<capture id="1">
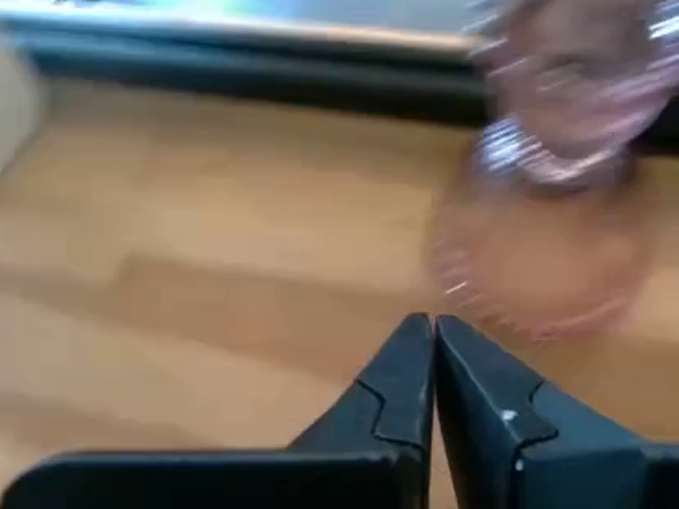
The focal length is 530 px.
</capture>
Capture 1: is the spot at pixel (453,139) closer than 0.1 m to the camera No.
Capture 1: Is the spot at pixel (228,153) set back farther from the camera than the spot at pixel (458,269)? Yes.
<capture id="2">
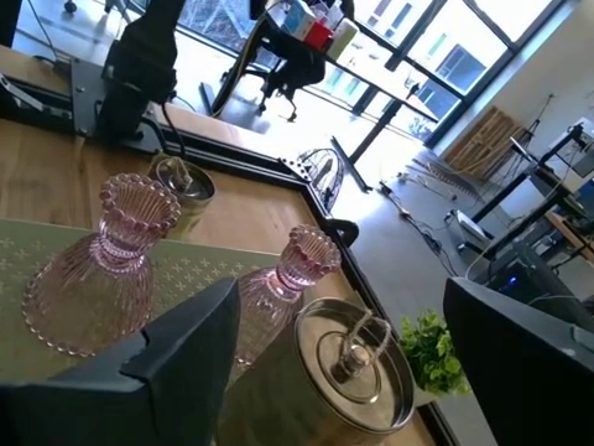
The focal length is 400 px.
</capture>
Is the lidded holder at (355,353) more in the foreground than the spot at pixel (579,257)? Yes.
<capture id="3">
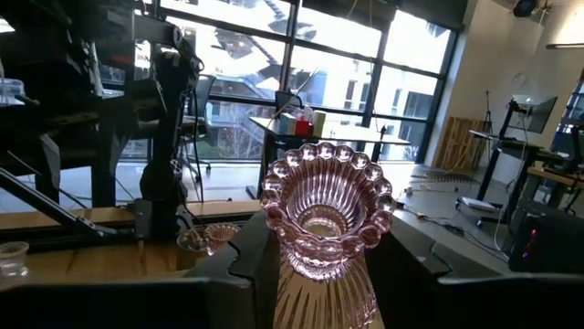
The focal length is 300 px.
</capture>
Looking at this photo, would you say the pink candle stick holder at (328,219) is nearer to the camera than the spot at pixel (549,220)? Yes.
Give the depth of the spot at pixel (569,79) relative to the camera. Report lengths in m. 4.542 m.
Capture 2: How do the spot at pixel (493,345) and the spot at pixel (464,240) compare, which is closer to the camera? The spot at pixel (493,345).
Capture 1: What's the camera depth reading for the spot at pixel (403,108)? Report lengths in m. 0.188 m.
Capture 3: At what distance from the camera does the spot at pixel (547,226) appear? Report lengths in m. 2.488 m.
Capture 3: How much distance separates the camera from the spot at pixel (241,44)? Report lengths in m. 3.621 m.
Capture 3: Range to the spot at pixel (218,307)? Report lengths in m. 0.041 m.
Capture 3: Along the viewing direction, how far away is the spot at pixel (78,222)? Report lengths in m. 0.595 m.
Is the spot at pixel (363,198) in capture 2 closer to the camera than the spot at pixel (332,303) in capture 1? No.
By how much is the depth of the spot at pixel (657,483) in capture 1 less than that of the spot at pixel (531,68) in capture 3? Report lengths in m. 5.038 m.
